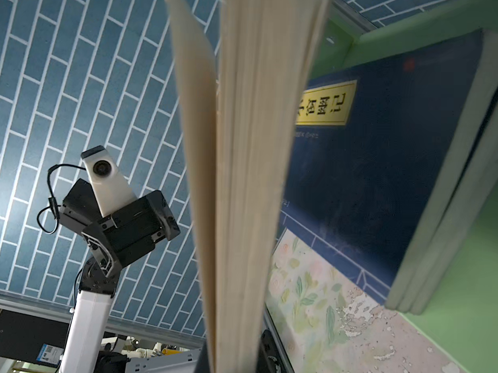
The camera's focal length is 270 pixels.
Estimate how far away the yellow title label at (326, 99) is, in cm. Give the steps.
Physical span: about 3.3 cm
Opposite edges: (326, 85), (326, 125)
Span in pixels = 125 - 85 = 40 px
Depth = focal length * physical span / span in pixels = 270 * 3.3 / 40 = 22.3 cm
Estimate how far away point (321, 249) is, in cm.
19.4
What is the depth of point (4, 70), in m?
0.60
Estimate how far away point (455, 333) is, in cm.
13.2
